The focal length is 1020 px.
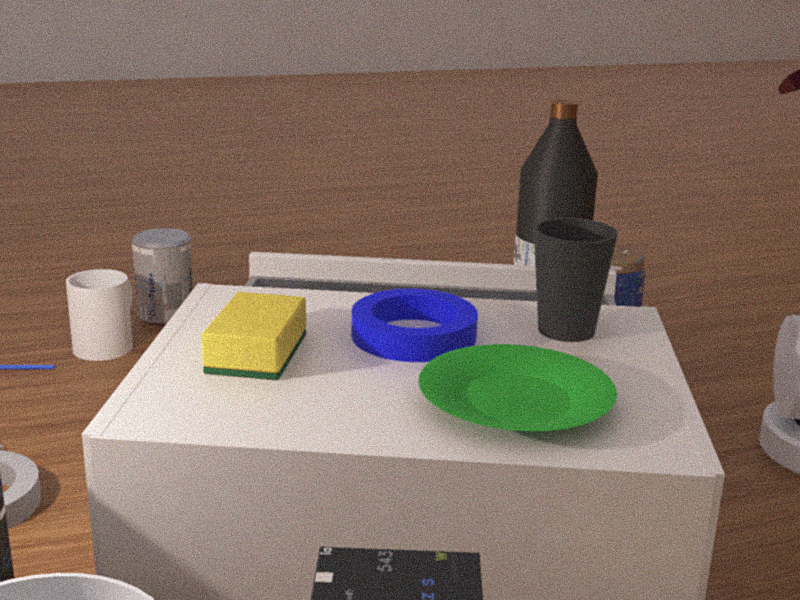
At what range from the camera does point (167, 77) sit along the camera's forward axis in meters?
3.106

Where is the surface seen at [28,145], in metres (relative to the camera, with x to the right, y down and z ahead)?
(-0.811, -0.337, 2.234)

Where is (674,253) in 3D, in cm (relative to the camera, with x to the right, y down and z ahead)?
(44.1, -7.5, 164.2)

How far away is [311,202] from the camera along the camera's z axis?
1867 millimetres

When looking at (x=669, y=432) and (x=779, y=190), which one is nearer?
(x=669, y=432)

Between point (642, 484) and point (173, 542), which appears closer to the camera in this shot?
point (642, 484)

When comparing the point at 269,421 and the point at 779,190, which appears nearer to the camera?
the point at 269,421

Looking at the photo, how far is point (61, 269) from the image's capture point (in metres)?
1.501

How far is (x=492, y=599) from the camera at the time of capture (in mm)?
738

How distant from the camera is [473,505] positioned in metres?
0.712

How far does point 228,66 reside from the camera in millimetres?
3156

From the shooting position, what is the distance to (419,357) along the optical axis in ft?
2.778

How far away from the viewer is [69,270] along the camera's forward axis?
1498mm

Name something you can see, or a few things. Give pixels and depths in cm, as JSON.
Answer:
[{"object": "sponge", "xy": [254, 336], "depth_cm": 80.0}]

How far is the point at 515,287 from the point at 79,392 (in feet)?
1.627

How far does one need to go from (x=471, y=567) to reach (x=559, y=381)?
13.00 inches

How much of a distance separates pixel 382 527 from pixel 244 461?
0.108 meters

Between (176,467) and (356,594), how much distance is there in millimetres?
281
